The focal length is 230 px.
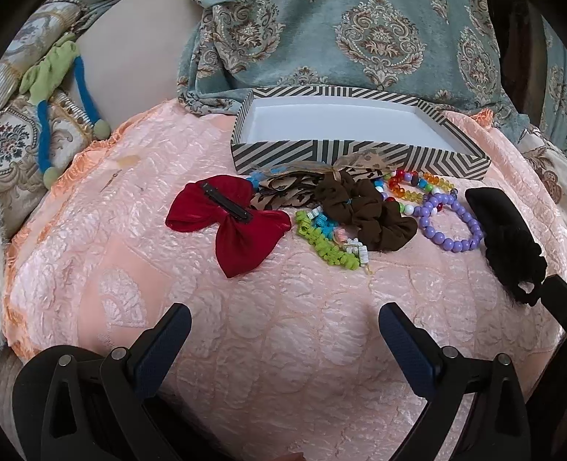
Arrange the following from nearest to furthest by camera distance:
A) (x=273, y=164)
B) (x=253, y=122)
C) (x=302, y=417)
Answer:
(x=302, y=417) < (x=273, y=164) < (x=253, y=122)

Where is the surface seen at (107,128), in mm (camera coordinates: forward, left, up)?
(539, 598, 353)

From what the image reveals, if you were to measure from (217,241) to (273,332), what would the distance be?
68 millimetres

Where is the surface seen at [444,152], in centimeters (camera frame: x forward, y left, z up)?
(19.4, -17.8, 8.9)

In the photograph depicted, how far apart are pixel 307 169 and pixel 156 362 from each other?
0.151m

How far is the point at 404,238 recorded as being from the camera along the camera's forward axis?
0.454 feet

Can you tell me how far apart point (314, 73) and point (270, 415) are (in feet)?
1.750

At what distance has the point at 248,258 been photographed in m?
0.140

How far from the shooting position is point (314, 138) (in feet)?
0.903

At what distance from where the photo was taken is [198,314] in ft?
0.415

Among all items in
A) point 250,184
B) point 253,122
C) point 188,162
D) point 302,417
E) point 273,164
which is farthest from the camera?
point 253,122

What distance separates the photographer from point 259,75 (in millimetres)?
412

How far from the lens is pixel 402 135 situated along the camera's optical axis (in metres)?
0.286

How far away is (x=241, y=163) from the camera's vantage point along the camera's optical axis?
0.215m

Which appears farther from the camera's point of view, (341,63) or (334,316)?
(341,63)

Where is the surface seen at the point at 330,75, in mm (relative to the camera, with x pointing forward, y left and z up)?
(391, -97, 330)

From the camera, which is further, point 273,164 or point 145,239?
point 273,164

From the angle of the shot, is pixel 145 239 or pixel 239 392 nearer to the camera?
pixel 239 392

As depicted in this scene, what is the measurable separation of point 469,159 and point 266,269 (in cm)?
26.7

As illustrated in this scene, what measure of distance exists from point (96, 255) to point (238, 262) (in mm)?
147

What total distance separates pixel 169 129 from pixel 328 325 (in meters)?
0.426

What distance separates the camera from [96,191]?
0.250 metres

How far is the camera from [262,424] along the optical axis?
86 mm
